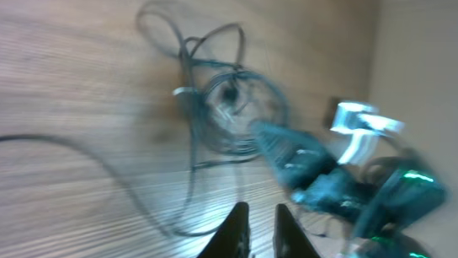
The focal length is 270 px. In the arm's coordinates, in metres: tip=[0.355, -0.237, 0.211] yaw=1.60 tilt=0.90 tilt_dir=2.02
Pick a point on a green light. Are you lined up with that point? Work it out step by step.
Green light: at (412, 254)
Going straight down, the gripper lands at: (73, 133)
Offset right in the picture ≈ 0.246 m
Offset up in the picture ≈ -0.137 m
Picture right, in the arm's axes = (cos(yaw), sin(yaw)) = (cos(1.60), sin(1.60)) = (-0.029, 1.000)
Picture up, in the arm's axes = (-sin(yaw), cos(yaw)) = (-1.000, -0.029)
Move = offset right × picture right + offset up × picture up = 0.246 × (-0.029, 1.000) + (-0.137) × (-1.000, -0.029) = (0.130, 0.250) m
Target = tip + move = (0.355, -0.237) + (0.130, 0.250) = (0.485, 0.013) m
Length of the move = √(0.130² + 0.250²) = 0.282 m
Lined up (within 0.02 m)? 0.282 ≥ 0.02, so no
